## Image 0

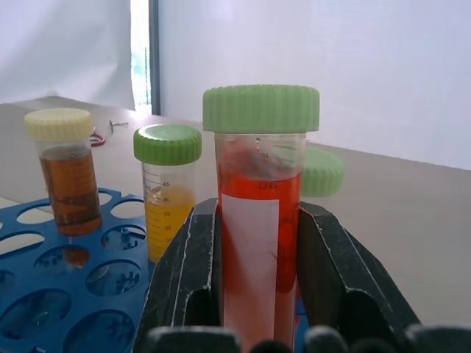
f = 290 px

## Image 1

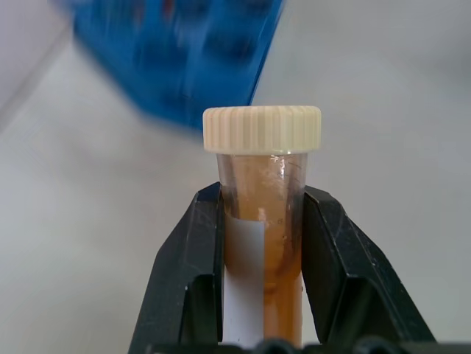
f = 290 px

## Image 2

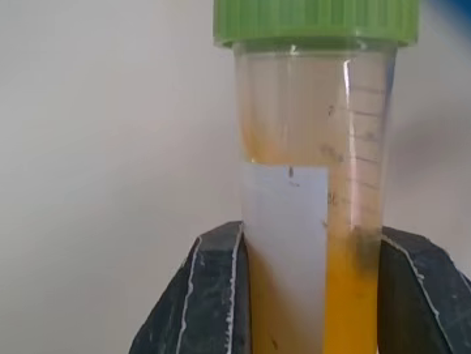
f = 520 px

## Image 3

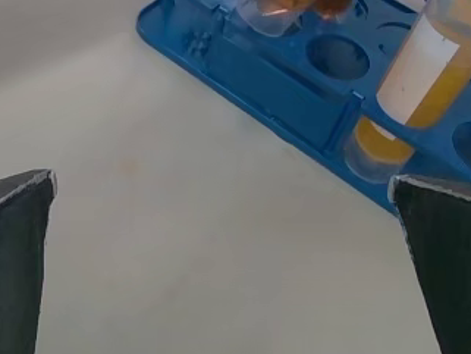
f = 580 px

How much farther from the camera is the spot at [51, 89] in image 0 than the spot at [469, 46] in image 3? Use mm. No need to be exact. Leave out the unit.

649

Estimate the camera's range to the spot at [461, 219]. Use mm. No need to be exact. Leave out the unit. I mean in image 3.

85

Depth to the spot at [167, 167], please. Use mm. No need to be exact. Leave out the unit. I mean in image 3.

252

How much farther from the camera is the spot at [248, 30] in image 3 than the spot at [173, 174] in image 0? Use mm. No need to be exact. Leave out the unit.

106

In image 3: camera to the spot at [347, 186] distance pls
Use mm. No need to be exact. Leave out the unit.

272

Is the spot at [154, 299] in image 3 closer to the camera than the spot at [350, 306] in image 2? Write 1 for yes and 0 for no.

0

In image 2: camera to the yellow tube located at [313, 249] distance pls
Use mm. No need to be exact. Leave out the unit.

77

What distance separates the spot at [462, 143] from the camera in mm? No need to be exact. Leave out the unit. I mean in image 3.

250

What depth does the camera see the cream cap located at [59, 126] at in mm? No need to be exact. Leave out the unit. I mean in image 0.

157

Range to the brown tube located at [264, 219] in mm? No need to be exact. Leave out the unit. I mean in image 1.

80

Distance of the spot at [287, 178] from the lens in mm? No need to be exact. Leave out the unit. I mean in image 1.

80

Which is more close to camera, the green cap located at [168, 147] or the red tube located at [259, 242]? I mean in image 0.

red tube

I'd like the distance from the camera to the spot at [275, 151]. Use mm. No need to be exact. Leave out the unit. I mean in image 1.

76

